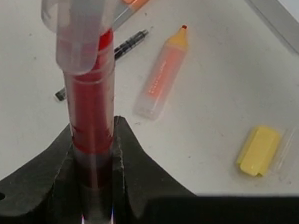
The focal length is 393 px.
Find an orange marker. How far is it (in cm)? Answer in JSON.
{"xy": [158, 76], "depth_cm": 37.3}
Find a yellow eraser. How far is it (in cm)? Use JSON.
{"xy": [258, 150], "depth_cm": 31.8}
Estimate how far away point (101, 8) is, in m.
0.061
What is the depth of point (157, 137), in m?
0.360
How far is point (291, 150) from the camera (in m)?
0.326
